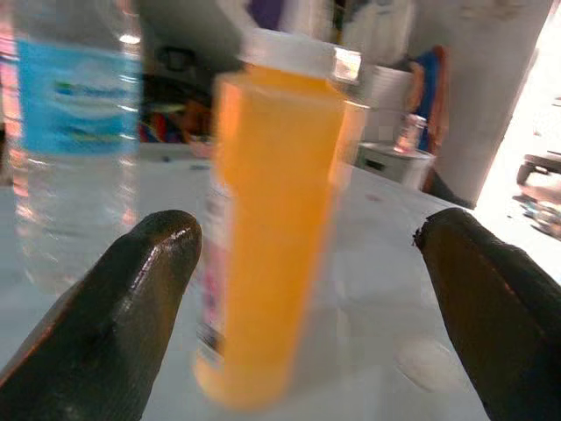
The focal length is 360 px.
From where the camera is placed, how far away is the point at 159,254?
0.245 ft

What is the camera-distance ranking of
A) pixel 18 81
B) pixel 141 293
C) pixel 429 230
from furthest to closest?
pixel 18 81 > pixel 429 230 > pixel 141 293

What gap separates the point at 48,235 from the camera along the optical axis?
0.632ft

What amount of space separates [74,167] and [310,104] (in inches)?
4.97

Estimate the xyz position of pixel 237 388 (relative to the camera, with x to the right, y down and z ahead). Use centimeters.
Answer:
(-2.0, 8.7, 17.0)

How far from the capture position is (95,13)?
0.163 meters

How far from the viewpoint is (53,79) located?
15.8cm

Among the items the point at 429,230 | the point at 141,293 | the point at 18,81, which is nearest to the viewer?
the point at 141,293

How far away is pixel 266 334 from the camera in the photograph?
6.34 inches

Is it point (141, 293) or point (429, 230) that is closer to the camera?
point (141, 293)

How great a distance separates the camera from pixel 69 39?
160 millimetres

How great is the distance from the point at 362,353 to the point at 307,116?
161 mm

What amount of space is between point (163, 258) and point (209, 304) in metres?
0.093

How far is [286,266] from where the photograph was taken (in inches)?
5.88

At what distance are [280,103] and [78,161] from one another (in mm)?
115

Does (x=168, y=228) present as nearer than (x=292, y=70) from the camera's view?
Yes

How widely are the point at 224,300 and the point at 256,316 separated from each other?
15mm

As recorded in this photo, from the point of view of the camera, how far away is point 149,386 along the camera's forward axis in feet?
0.242

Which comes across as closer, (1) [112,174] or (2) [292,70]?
(2) [292,70]

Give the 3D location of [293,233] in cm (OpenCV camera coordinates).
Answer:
(0.5, 1.1, 14.3)

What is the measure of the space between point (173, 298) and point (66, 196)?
133 millimetres

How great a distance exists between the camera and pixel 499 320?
0.222 feet

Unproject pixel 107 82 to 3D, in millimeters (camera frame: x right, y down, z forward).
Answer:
(-81, -58, 165)
